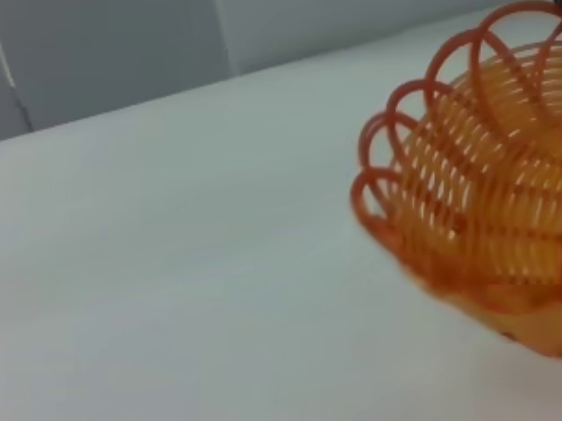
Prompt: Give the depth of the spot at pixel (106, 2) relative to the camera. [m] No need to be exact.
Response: 1.11

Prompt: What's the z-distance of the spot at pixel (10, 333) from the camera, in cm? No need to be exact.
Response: 49

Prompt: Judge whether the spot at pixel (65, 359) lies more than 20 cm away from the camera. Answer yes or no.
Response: Yes

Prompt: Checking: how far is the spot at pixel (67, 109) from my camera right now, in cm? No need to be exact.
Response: 114

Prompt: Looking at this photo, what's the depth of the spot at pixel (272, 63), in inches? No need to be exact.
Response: 33

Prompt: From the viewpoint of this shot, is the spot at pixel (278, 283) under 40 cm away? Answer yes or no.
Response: No

